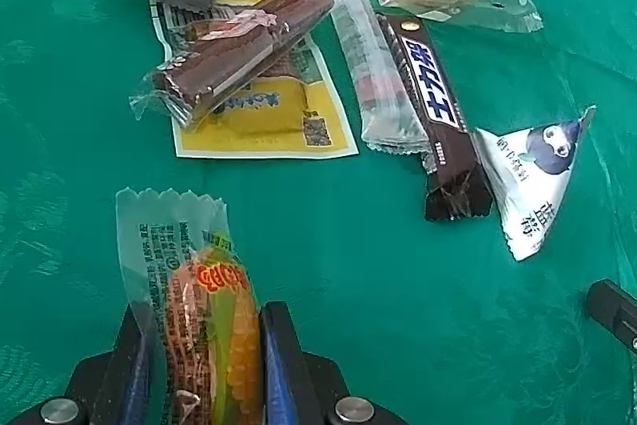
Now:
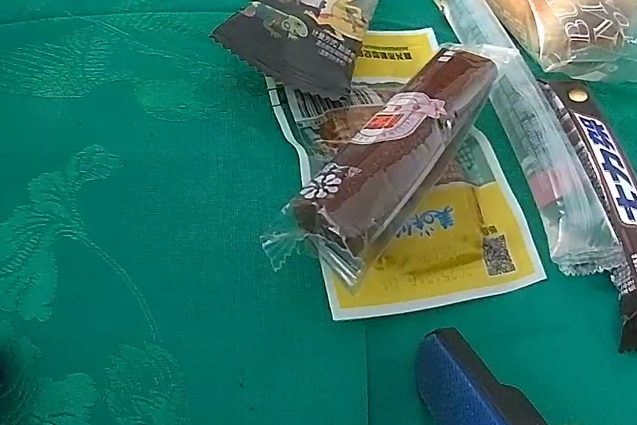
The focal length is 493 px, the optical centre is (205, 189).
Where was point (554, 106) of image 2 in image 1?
[385, 32]
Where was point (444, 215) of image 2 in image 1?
[272, 97]
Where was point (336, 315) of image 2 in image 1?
[179, 153]
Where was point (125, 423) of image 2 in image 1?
[26, 224]
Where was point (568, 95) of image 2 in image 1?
[401, 25]
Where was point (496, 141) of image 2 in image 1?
[330, 53]
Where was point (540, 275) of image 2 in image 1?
[352, 150]
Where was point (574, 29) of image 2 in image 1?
out of view
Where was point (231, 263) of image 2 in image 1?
[108, 120]
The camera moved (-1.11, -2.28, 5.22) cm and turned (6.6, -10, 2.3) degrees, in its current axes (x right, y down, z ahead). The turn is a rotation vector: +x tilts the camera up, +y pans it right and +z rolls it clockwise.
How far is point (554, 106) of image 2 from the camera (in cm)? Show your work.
In image 1: (385, 32)
Lens distortion: too large to triangulate
Estimated depth ~ 14.3 cm
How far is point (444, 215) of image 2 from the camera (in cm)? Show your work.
In image 1: (272, 97)
Lens distortion: too large to triangulate
Estimated depth ~ 12.5 cm
